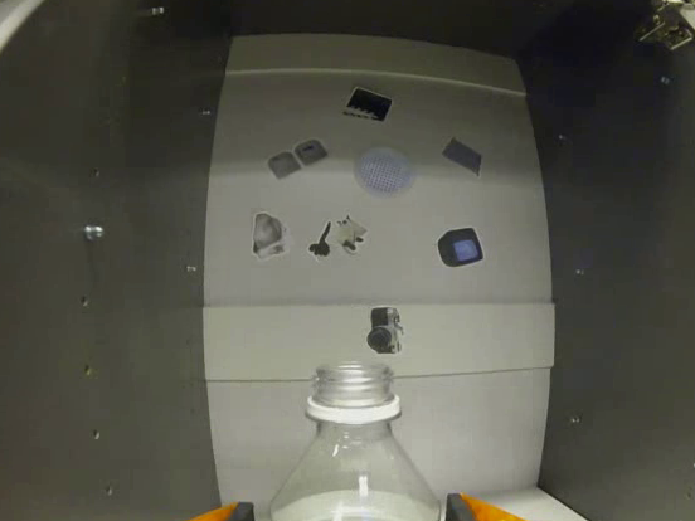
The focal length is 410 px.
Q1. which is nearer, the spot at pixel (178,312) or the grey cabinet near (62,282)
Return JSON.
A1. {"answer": "grey cabinet near (62,282)"}

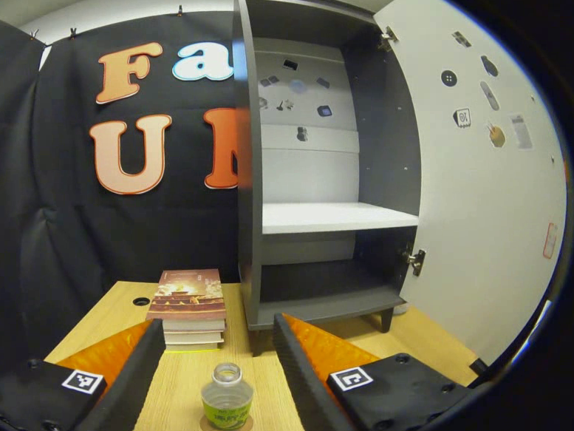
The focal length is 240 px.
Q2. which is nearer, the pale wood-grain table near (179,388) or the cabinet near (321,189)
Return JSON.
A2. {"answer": "pale wood-grain table"}

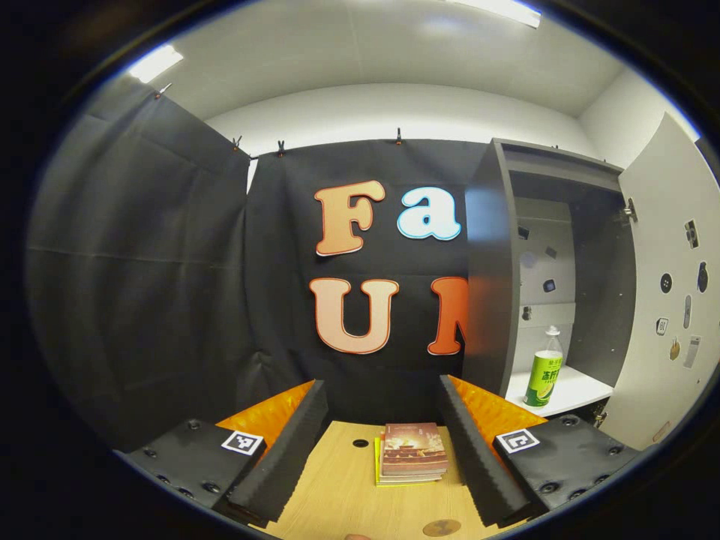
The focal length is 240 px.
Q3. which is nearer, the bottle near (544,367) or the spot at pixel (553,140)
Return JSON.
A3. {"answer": "bottle near (544,367)"}

